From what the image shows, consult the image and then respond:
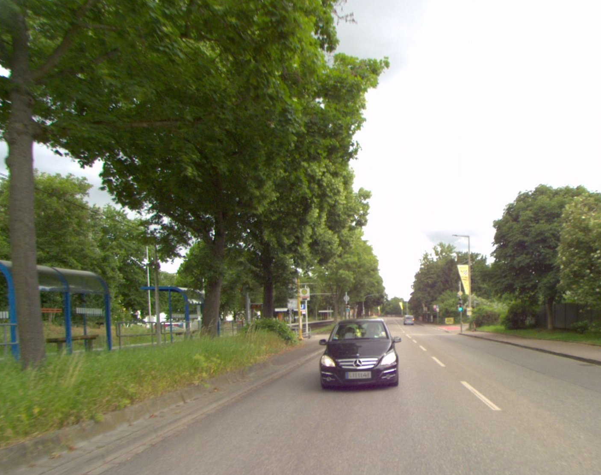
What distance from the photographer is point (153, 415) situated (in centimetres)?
643

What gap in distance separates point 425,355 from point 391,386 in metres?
8.35

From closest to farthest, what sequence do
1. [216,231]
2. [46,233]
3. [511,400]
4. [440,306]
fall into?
[511,400] < [216,231] < [46,233] < [440,306]

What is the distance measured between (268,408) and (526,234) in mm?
20960

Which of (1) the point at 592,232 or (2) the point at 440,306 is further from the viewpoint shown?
(2) the point at 440,306

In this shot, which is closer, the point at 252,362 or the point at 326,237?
the point at 252,362

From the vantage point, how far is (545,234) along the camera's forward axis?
809 inches

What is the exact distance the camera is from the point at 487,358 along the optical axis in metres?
13.7

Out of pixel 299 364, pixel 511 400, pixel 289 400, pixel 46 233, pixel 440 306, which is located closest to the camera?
pixel 511 400

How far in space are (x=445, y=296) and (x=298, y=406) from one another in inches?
2691

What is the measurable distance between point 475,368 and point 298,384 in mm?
5754

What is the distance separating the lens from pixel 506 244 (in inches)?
1010

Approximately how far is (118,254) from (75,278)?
91.1 ft

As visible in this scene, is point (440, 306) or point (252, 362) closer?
point (252, 362)

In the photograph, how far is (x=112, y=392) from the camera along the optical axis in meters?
5.99

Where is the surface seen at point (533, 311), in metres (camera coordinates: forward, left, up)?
(28.88, -19.39, -5.72)

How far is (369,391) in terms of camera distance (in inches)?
318

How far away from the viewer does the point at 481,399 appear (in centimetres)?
674

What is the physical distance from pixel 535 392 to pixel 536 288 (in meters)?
18.9

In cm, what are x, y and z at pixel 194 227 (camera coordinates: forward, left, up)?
(1368, 314, 19)

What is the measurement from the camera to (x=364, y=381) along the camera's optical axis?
24.9 ft

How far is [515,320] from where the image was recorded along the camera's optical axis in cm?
2919

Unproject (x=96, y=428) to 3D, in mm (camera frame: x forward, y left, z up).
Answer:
(5411, 2608, -2511)
